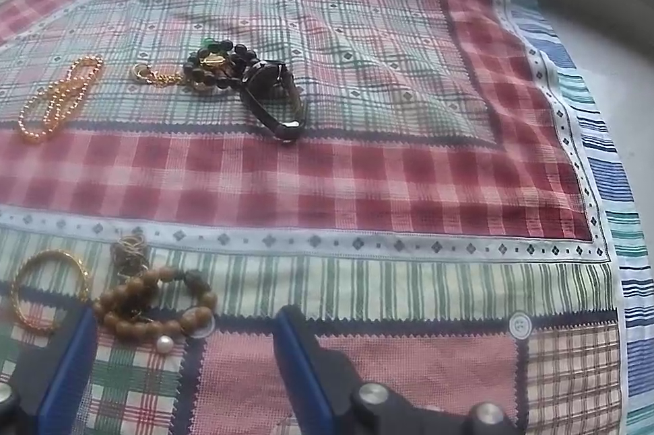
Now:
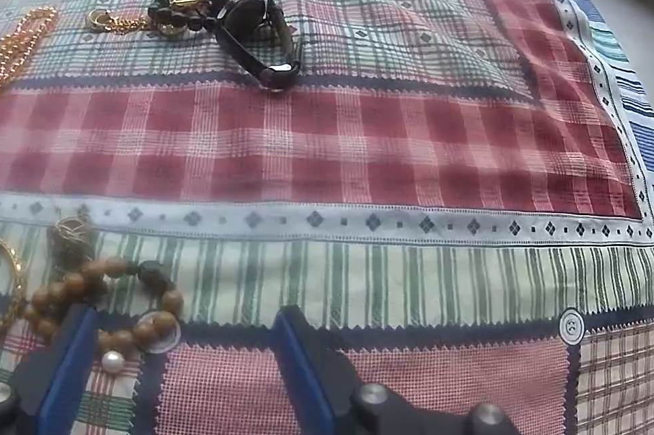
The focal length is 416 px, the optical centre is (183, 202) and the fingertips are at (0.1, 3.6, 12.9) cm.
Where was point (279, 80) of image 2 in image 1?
[289, 133]
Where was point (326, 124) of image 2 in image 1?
[324, 169]
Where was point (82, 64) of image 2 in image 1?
[129, 111]
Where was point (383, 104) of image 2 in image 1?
[370, 153]
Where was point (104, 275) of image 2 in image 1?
[157, 280]
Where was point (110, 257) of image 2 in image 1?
[161, 266]
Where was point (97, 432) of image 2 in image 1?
[150, 399]
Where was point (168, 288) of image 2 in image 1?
[206, 290]
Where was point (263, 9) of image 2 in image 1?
[277, 73]
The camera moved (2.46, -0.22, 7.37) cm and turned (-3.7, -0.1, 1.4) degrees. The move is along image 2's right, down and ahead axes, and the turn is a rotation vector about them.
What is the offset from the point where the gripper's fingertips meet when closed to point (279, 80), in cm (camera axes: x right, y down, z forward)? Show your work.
In image 1: (289, 133)
Lens distortion: too large to triangulate
Depth ~ 24.7 cm
Right of the camera ~ 6.0 cm
Down from the camera ~ -7.7 cm
From the fingertips = (right, down, depth) - fingertips = (6.0, -7.7, 24.7) - (0.1, 3.6, 12.9) = (5.9, -11.3, 11.8) cm
Between the fingers? no
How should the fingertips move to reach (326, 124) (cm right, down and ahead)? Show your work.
In image 1: (324, 169)
Lens distortion: too large to triangulate
Depth ~ 23.7 cm
Right of the camera ~ 8.6 cm
Down from the camera ~ -4.7 cm
From the fingertips = (right, down, depth) - fingertips = (8.6, -4.7, 23.7) - (0.1, 3.6, 12.9) = (8.5, -8.3, 10.8) cm
Between the fingers? no
